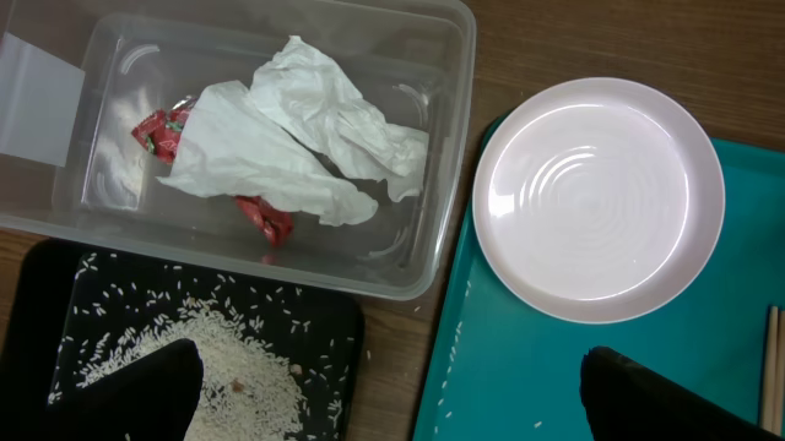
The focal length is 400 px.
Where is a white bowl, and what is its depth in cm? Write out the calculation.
Pixel: (601, 188)
Edges: (474, 200), (724, 200)
Apparent size = 724 - 474 = 250 px
Actual size ~ 18.6 cm
Depth = focal length * actual size / apparent size = 400 * 18.6 / 250 = 29.8 cm
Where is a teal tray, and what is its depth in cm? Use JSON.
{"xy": [505, 387], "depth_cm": 32.1}
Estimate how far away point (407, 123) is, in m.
0.338
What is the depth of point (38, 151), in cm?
29.7
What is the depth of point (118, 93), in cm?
34.7
